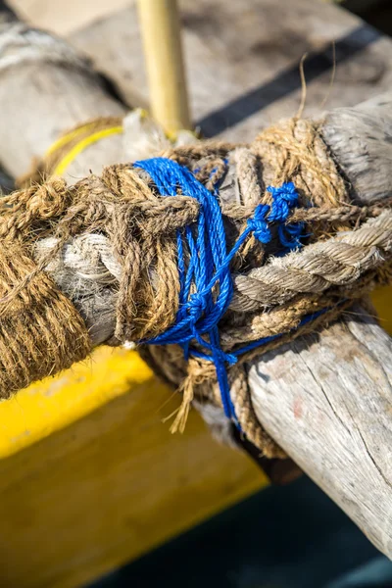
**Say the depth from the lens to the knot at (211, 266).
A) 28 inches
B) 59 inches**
A

